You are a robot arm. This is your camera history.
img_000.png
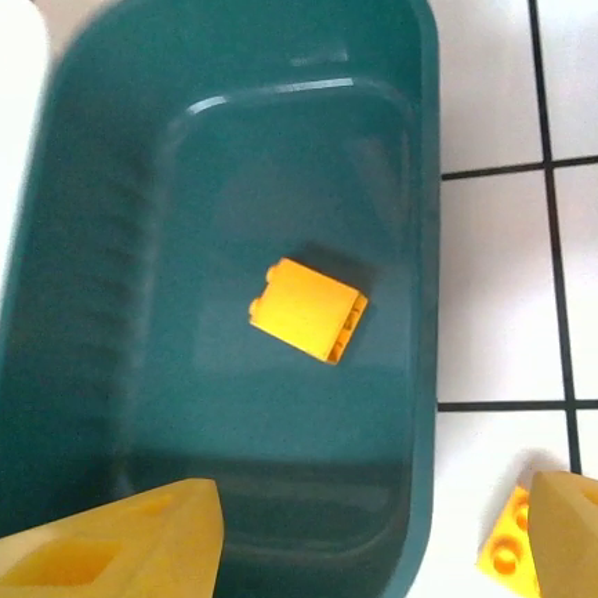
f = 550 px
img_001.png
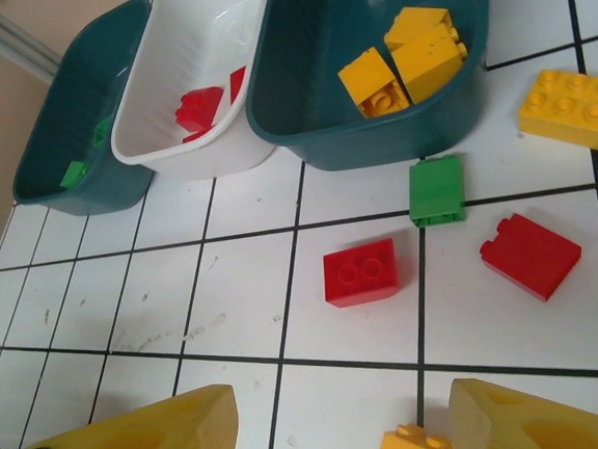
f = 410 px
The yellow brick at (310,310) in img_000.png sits 8.8 inches from the camera.
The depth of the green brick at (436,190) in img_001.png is 9.9 inches.
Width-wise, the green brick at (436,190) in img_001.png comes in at 1.3 inches.
